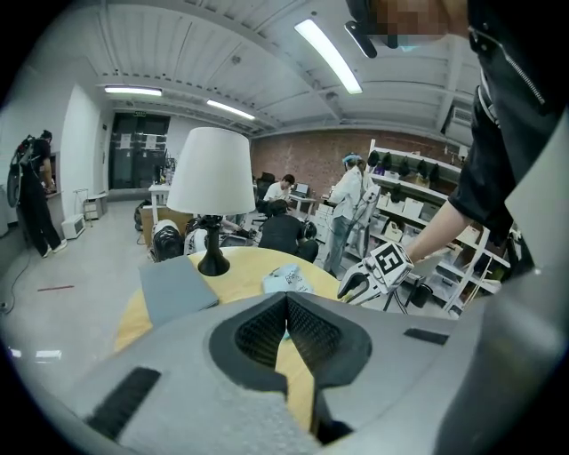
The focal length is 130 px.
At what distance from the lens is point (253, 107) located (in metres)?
2.916

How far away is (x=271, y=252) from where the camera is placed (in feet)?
1.778

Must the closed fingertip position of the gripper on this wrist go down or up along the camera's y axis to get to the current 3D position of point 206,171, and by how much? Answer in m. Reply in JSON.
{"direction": "up", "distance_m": 0.152}

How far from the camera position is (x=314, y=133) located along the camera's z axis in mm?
3119

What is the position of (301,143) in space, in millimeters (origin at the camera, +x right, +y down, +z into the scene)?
(462, -2343, 3415)

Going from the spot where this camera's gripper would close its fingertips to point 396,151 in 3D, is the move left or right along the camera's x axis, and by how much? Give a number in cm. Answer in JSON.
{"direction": "right", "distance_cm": 162.9}

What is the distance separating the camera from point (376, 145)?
2167 millimetres

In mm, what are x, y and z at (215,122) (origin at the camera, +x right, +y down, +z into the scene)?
(-2311, -3466, 3486)

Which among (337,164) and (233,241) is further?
(337,164)

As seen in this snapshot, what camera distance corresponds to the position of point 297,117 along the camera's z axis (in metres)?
3.231

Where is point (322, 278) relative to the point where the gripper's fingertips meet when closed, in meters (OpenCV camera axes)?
(0.122, 0.131, 0.337)

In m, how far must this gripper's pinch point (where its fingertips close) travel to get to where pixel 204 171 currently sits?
0.238

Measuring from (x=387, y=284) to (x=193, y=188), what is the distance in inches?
17.07

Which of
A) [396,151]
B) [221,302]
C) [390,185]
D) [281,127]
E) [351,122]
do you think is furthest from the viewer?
[281,127]

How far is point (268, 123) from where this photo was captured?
3541 millimetres

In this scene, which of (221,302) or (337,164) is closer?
(221,302)

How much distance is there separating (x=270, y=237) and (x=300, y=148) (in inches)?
128.38

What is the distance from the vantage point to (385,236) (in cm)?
175.8

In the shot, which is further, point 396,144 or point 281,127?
point 281,127

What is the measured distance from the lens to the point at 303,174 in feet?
11.391

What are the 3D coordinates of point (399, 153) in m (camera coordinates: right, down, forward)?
(1.661, -1.068, 1.455)

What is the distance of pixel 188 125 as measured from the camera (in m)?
3.114

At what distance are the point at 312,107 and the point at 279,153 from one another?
5.699 feet

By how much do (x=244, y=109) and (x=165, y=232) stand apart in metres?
3.654

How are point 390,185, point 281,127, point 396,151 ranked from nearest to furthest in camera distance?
1. point 396,151
2. point 390,185
3. point 281,127

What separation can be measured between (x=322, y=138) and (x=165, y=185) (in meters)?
3.428

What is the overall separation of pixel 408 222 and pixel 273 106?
3888mm
